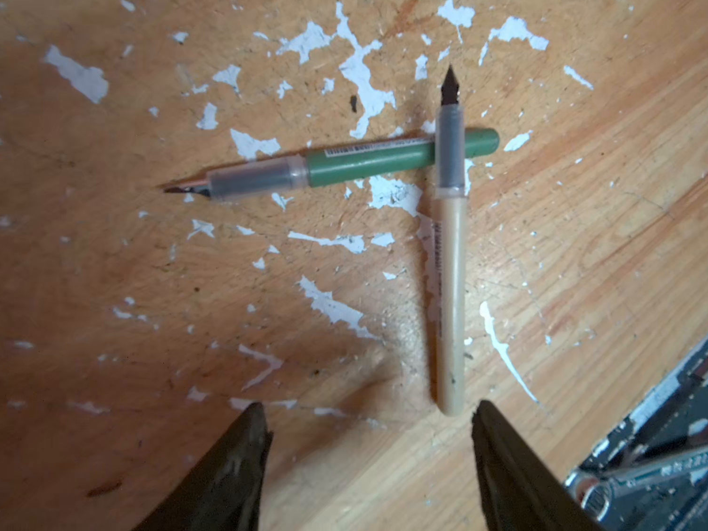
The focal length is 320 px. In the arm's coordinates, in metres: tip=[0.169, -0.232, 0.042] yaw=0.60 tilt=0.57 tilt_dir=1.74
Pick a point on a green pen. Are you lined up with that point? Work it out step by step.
Green pen: at (364, 161)
Where the gripper would land: (346, 381)
Offset right in the image ≈ 0.004 m
Offset up in the image ≈ 0.078 m
Image right, in the arm's axes = (cos(yaw), sin(yaw)) = (cos(0.60), sin(0.60)) = (0.825, 0.565)
Image up, in the arm's axes = (-sin(yaw), cos(yaw)) = (-0.565, 0.825)
Move = offset right · image right + offset up · image up = 0.004 · (0.825, 0.565) + 0.078 · (-0.565, 0.825) = (-0.041, 0.067) m
Target = tip + move = (0.169, -0.232) + (-0.041, 0.067) = (0.128, -0.165) m
Length of the move = √((-0.041)² + 0.067²) = 0.079 m
Lined up (within 0.02 m)? 0.079 ≥ 0.02, so no
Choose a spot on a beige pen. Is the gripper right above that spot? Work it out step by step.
Beige pen: at (448, 283)
Where the gripper would land: (346, 381)
Offset right in the image ≈ 0.036 m
Offset up in the image ≈ 0.036 m
Image right, in the arm's axes = (cos(yaw), sin(yaw)) = (cos(0.60), sin(0.60)) = (0.825, 0.565)
Image up, in the arm's axes = (-sin(yaw), cos(yaw)) = (-0.565, 0.825)
Move = offset right · image right + offset up · image up = 0.036 · (0.825, 0.565) + 0.036 · (-0.565, 0.825) = (0.009, 0.050) m
Target = tip + move = (0.169, -0.232) + (0.009, 0.050) = (0.178, -0.182) m
Length of the move = √(0.009² + 0.050²) = 0.051 m
Lined up (within 0.02 m)? 0.051 ≥ 0.02, so no
